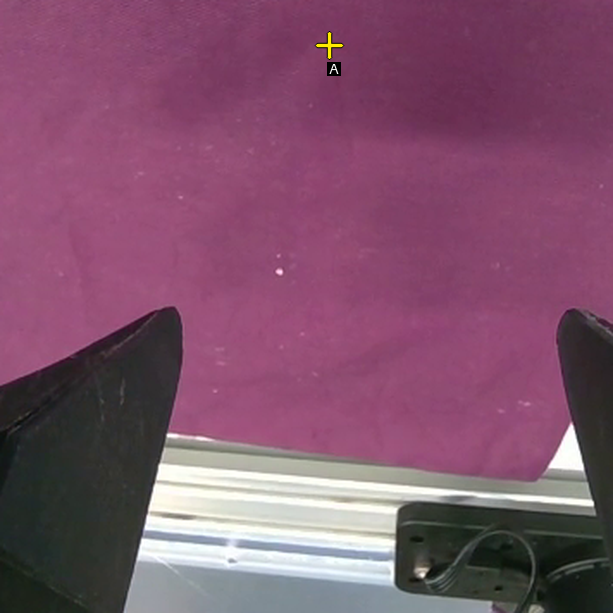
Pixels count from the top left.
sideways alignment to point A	Left: 0.010 metres.
